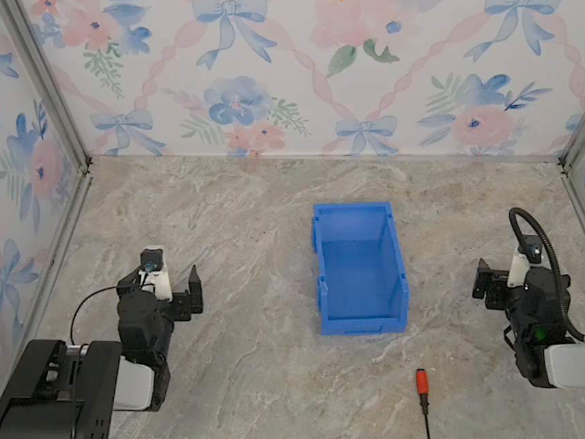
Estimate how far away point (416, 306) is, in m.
0.985
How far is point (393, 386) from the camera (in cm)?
88.7
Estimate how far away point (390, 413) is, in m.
0.860
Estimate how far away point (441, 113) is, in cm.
116.3
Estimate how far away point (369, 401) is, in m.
0.873
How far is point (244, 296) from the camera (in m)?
0.996
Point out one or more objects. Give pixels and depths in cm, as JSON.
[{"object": "blue plastic bin", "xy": [361, 279], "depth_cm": 101.4}]
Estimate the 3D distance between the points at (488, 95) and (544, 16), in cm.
19.5
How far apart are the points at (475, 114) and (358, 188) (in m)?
0.315
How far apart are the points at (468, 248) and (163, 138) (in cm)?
74.0
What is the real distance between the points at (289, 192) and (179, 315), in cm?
41.6
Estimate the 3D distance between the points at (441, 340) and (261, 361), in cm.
33.4
